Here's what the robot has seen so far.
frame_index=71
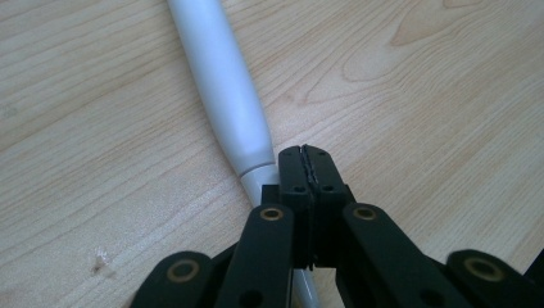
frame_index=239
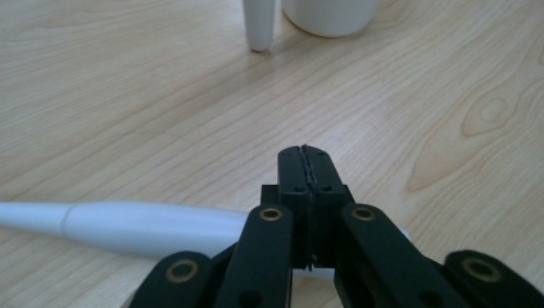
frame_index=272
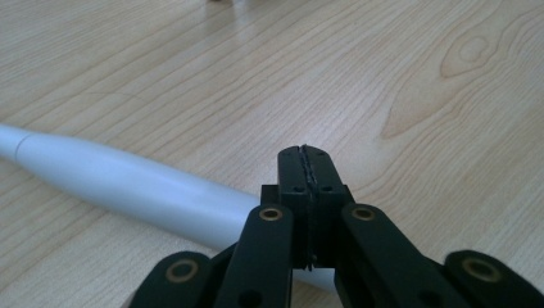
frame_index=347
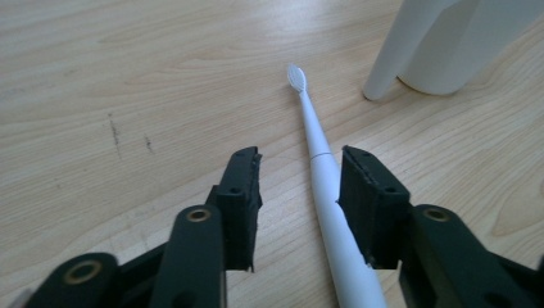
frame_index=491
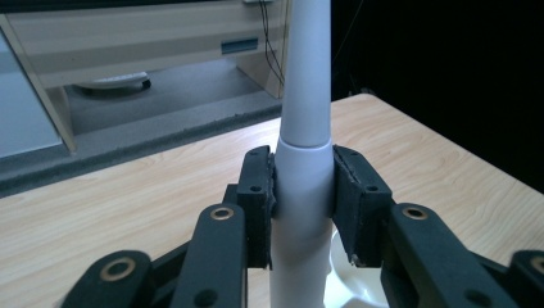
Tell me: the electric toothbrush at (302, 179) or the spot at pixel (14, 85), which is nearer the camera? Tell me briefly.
Looks like the electric toothbrush at (302, 179).
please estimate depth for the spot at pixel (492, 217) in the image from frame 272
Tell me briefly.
Close to 5.1 inches.
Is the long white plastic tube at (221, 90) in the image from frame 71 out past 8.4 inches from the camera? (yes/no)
No
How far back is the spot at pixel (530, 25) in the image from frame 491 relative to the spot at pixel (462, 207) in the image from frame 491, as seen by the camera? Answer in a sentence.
The gap is 11.1 inches.
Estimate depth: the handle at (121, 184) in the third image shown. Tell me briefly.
4.5 inches, roughly.
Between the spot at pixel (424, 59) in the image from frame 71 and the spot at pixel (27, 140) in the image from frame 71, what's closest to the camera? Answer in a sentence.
Pretty sure it's the spot at pixel (27, 140) in the image from frame 71.
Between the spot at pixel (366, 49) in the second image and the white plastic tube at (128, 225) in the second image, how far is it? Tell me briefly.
Roughly 7.3 inches.
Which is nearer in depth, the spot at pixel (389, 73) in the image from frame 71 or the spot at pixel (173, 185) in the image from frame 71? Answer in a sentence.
The spot at pixel (173, 185) in the image from frame 71 is the nearer one.
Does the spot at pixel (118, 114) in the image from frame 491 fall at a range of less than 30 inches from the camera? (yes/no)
No
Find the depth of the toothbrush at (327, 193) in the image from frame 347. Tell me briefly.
Approximately 6.8 inches.
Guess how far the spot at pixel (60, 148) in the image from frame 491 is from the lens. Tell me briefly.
Close to 51.1 inches.
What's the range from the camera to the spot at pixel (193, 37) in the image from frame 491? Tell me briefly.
51.3 inches.
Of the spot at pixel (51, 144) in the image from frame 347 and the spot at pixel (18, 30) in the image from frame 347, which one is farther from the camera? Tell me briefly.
The spot at pixel (18, 30) in the image from frame 347.
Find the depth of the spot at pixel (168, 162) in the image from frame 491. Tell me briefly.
17.1 inches.
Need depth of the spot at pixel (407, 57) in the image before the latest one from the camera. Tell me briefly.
Around 7.2 inches.
